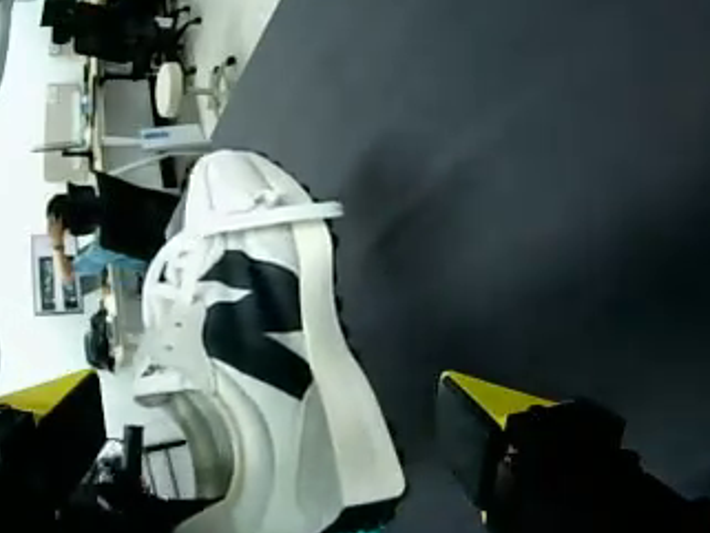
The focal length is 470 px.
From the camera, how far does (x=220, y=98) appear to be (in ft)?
8.651

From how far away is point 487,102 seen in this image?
13.64 inches

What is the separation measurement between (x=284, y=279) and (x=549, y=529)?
0.226 m

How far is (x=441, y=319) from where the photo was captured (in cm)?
41.8

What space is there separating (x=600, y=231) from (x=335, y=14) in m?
0.381

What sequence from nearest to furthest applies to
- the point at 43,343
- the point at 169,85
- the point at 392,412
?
the point at 392,412 < the point at 169,85 < the point at 43,343

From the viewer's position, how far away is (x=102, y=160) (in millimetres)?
2848

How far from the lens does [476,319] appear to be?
1.261ft

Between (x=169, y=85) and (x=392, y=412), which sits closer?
(x=392, y=412)

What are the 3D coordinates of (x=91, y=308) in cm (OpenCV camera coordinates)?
(-178.5, 33.7, 285.3)

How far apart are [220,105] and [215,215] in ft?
8.761

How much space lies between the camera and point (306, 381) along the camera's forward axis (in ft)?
0.801

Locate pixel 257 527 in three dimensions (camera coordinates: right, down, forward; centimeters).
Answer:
(-4.3, 13.5, 20.9)

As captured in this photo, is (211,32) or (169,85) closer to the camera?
(169,85)

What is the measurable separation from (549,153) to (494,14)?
0.393 feet

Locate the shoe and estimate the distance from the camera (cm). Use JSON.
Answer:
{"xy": [255, 370], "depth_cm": 23.4}

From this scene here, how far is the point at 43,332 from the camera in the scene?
103.31 inches

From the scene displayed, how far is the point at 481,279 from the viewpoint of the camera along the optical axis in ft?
1.237
